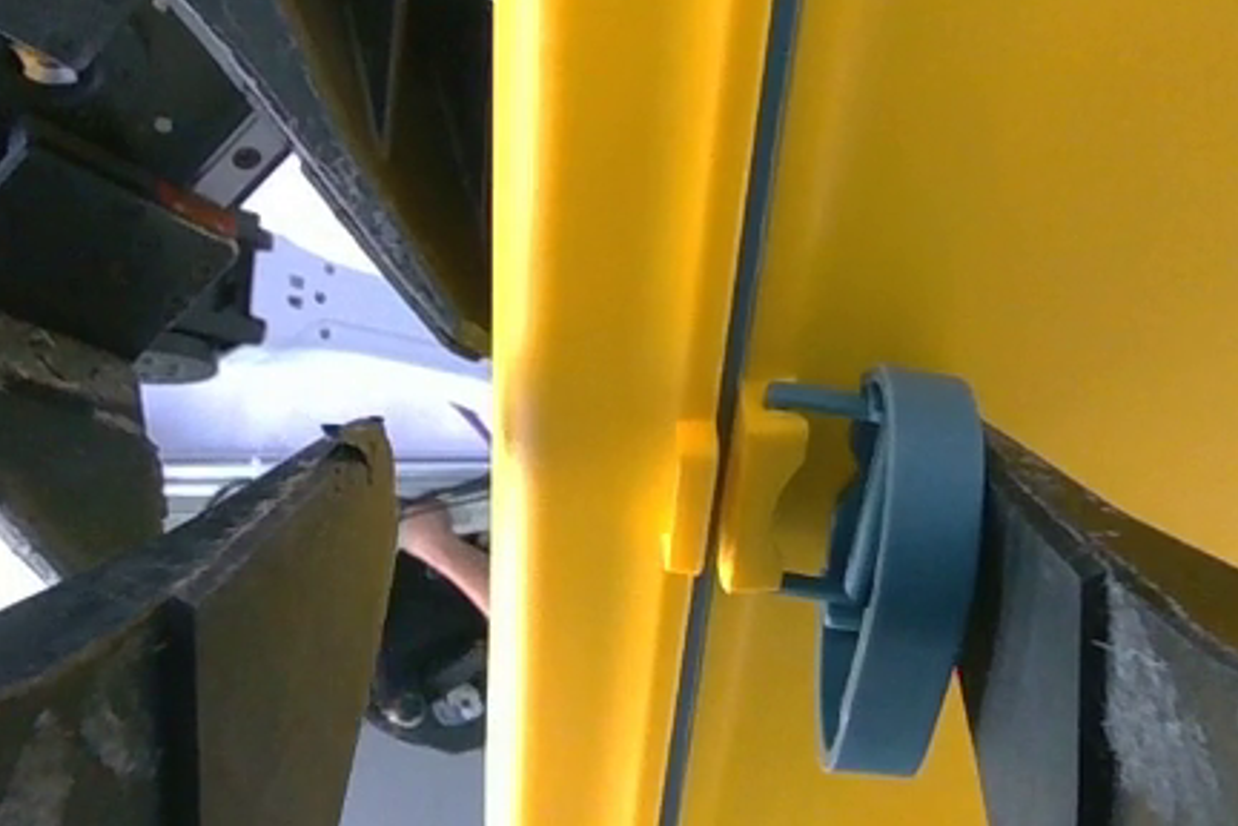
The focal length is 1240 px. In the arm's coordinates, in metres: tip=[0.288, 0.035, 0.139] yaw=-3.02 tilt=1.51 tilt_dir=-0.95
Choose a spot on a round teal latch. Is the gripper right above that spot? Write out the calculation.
Round teal latch: pixel (892, 589)
Going straight down, the gripper lands at: (1229, 448)
Error right in the picture ≈ 0.029 m, ignoring height (the point only appears left of the landing spot because of the viewpoint)
Error up in the picture ≈ -0.017 m
Picture right, in the arm's axes = (cos(yaw), sin(yaw)) = (cos(-3.02), sin(-3.02)) = (-0.993, -0.121)
Picture up, in the arm's axes = (-sin(yaw), cos(yaw)) = (0.121, -0.993)
Move = error right × picture right + error up × picture up = 0.029 × (-0.993, -0.121) + (-0.017) × (0.121, -0.993) = (-0.031, 0.013) m
Goal = tip + move = (0.288, 0.035) + (-0.031, 0.013) = (0.257, 0.048) m
Distance to move = √((-0.031)² + 0.013²) = 0.034 m
Lined up (within 0.02 m)? 0.034 ≥ 0.02, so no
